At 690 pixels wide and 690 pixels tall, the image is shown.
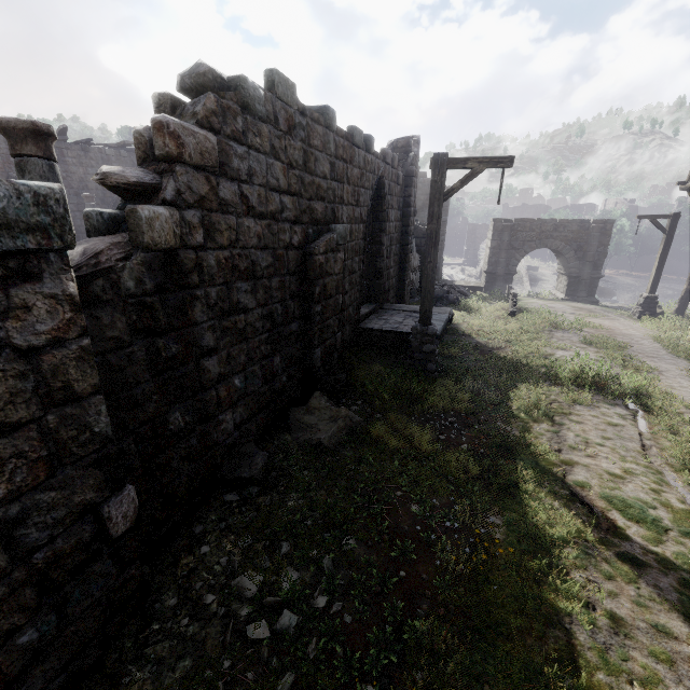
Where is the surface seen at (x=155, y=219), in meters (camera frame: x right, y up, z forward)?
(-1.75, 1.16, 3.18)

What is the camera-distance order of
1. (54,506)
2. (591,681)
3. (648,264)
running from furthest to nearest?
(648,264) → (591,681) → (54,506)

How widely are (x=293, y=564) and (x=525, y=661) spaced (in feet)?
7.21

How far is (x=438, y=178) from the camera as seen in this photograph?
7.00 metres

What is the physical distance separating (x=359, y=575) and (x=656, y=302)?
19.5 metres

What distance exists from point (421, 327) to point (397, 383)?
5.91 feet

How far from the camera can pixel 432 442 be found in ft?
18.9

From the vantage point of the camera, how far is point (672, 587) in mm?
3332

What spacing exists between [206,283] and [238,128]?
6.42 ft

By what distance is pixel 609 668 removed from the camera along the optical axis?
106 inches

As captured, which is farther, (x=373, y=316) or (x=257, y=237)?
(x=373, y=316)

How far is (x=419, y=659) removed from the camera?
2885mm

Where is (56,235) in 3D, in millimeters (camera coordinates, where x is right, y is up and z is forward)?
(-1827, 693, 2186)

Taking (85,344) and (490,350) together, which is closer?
(85,344)

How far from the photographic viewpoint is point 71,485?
248 centimetres

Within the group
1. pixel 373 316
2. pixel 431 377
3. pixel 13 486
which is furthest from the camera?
pixel 373 316

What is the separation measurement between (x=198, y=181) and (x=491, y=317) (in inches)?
505

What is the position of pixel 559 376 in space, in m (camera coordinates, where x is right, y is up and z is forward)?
(4.90, -0.73, 7.89)

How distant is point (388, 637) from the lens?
9.95 ft

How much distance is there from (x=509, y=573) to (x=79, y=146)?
27867 mm

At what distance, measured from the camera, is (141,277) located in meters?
3.20

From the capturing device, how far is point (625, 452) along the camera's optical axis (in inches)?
210

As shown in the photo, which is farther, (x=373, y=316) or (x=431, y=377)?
(x=373, y=316)
